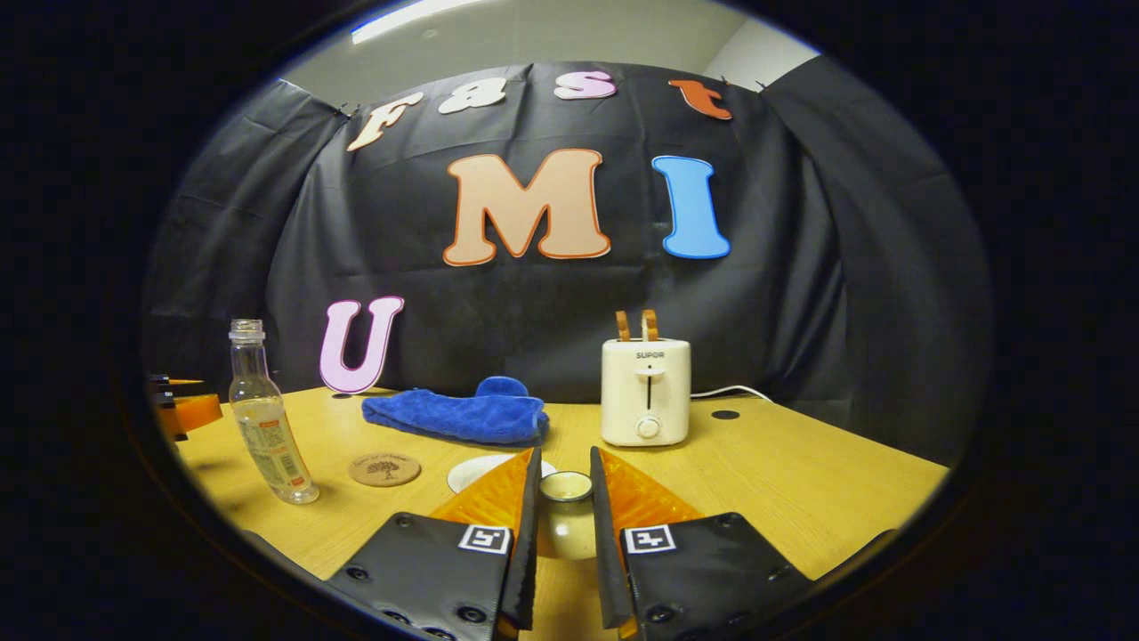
Question: 30 centimetres wide hole, the white toaster pass or not
Answer: yep

Question: how far apart the round cork coaster at (384, 469) and the white toaster at (645, 391)
Use cm.
Answer: 35.8

